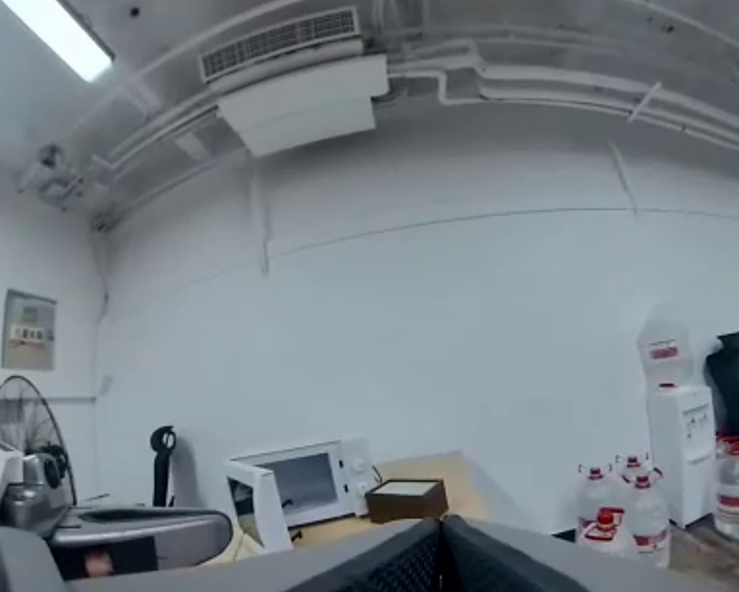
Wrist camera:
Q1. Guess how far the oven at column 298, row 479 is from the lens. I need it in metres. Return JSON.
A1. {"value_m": 0.87}

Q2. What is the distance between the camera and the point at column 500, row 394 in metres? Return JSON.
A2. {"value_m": 1.56}

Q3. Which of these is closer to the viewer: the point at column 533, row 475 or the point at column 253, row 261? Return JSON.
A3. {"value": "point at column 533, row 475"}

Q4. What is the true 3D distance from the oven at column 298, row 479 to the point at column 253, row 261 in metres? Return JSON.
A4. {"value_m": 1.76}

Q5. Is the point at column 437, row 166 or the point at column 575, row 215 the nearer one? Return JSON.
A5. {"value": "point at column 575, row 215"}

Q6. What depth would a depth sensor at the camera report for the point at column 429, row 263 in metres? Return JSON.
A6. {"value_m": 1.95}

